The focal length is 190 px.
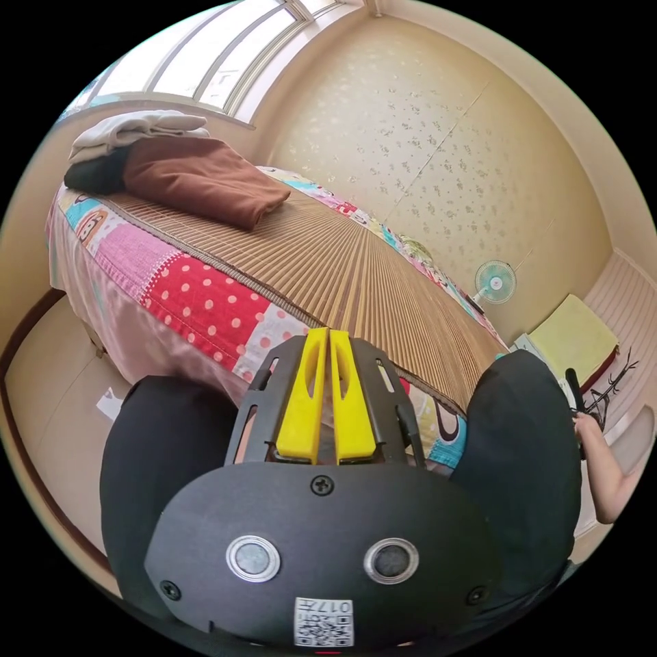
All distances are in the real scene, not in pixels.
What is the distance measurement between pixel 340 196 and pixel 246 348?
1673 millimetres

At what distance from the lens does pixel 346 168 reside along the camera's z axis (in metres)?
1.20

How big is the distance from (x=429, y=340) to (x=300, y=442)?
34.8cm

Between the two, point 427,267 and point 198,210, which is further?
point 427,267

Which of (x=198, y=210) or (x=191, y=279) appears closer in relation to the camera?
(x=191, y=279)

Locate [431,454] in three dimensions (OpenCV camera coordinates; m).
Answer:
(0.131, 0.154, 0.203)

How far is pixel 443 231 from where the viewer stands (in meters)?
1.31

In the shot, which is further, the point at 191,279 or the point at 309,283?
the point at 309,283

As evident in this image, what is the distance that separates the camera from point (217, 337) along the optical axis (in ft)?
0.51

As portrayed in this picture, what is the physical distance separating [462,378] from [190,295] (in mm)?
456

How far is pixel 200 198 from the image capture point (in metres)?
0.21

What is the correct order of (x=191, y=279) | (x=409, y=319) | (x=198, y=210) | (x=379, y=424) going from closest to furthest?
(x=379, y=424), (x=191, y=279), (x=198, y=210), (x=409, y=319)

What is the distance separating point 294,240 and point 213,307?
0.23 meters

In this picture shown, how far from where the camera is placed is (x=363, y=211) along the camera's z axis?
1379 millimetres

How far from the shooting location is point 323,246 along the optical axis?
36.8 centimetres

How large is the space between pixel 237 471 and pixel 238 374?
4.89 inches

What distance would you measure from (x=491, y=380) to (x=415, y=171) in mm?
1628

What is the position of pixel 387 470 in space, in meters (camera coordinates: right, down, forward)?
(0.017, 0.041, 0.049)

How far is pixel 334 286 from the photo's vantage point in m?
0.28

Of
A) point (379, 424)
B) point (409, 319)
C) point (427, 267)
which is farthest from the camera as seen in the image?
point (427, 267)

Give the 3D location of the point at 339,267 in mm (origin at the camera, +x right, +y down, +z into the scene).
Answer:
(17, -120, 335)

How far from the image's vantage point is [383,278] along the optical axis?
1.434 feet

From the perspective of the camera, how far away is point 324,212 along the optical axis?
0.67 m
